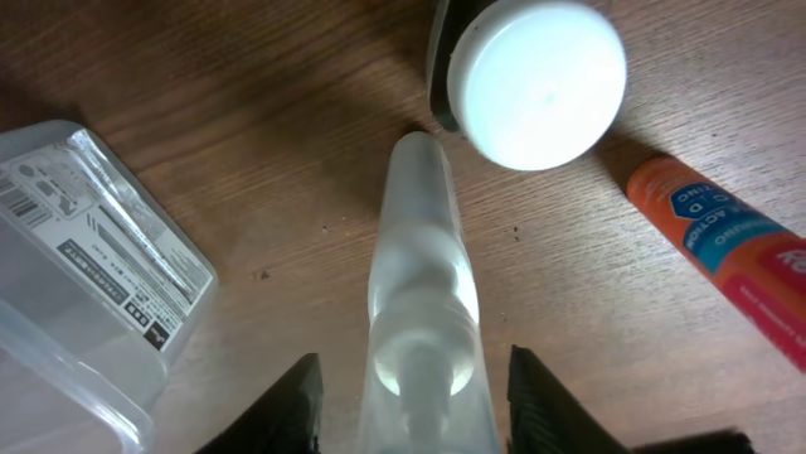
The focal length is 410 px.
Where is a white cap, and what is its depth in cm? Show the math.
Position in the image: (538, 62)
Edges: (448, 85), (624, 85)
Size in the image = 624 - 448 = 176 px
True size ≈ 3.1 cm
Depth = focal length × true size / size in the image = 410 × 3.1 / 176 = 7.2 cm
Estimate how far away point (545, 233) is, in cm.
21.1
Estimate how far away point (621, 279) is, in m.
0.223
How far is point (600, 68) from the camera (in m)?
0.069
